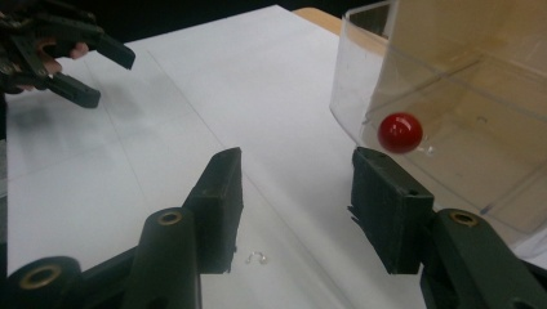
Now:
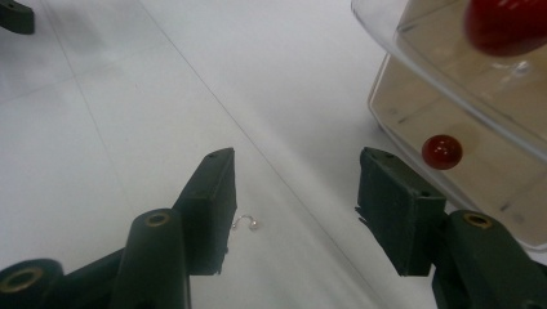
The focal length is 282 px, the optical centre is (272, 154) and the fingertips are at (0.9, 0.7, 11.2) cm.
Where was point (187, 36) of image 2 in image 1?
[208, 107]
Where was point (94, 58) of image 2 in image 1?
[135, 124]
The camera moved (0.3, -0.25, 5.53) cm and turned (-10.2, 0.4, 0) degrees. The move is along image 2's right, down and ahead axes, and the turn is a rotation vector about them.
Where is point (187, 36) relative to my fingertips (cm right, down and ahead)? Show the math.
In image 1: (208, 107)
Lens distortion: small
Corrected for the turn = (208, 107) rotated by (10.2, -0.4, 0) degrees = (203, 53)
Parallax in y = 53 - 36 = 17 px
Pixels from centre = 53 - 154 = -101 px
Depth = (focal length * move down - pixels from centre * move ahead) / parallax = (282 * (-0.25) - (-101) * 5.53) / 17 = (-70.5 - (-558.53)) / 17 = 488.03 / 17 = 28.7 cm
Right of the camera ≈ -8.8 cm
Down from the camera ≈ -12.1 cm
From the fingertips = (right, down, depth) - fingertips = (-8.8, -12.1, 28.7) - (0.9, 0.7, 11.2) = (-9.7, -12.8, 17.5) cm
Is that point where the fingertips would close? no
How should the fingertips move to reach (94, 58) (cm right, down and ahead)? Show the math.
In image 1: (135, 124)
Lens distortion: small
Corrected for the turn = (135, 124) rotated by (10.2, -0.4, 0) degrees = (128, 71)
Parallax in x = 128 - 94 = 34 px
Pixels from centre = 128 - 272 = -144 px
Depth = (focal length * move right - pixels from centre * move ahead) / parallax = (282 * 0.3 - (-144) * 5.53) / 34 = (84.6 - (-796.32)) / 34 = 880.92 / 34 = 25.9 cm
Right of the camera ≈ -16.6 cm
Down from the camera ≈ -8.9 cm
From the fingertips = (right, down, depth) - fingertips = (-16.6, -8.9, 25.9) - (0.9, 0.7, 11.2) = (-17.5, -9.6, 14.7) cm
Is that point where the fingertips would close? no
